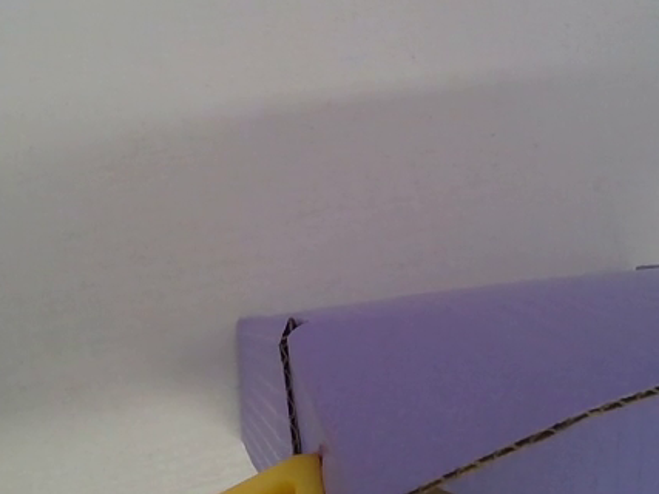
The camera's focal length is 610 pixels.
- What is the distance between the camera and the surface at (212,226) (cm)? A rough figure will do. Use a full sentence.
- The surface at (212,226) sits 20 centimetres from the camera.
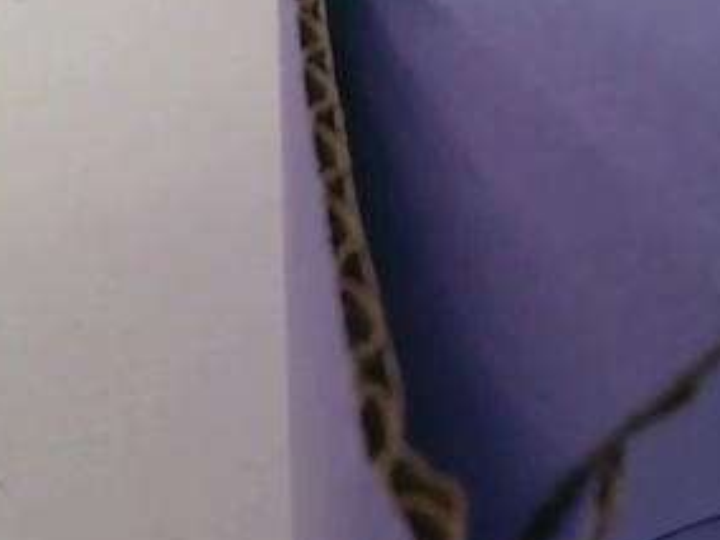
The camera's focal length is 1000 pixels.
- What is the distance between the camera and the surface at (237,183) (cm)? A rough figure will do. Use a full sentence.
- The surface at (237,183) sits 16 centimetres from the camera.
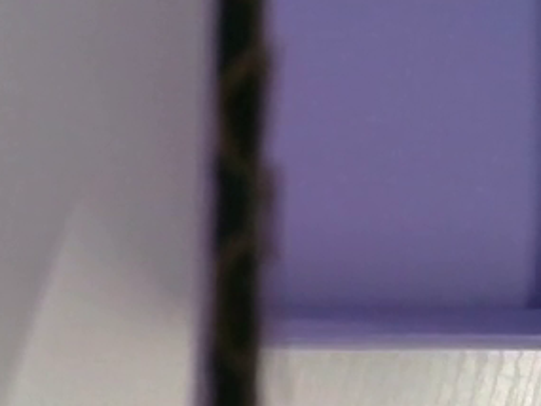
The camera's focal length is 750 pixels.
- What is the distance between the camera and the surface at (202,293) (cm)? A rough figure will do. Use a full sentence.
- The surface at (202,293) sits 22 centimetres from the camera.
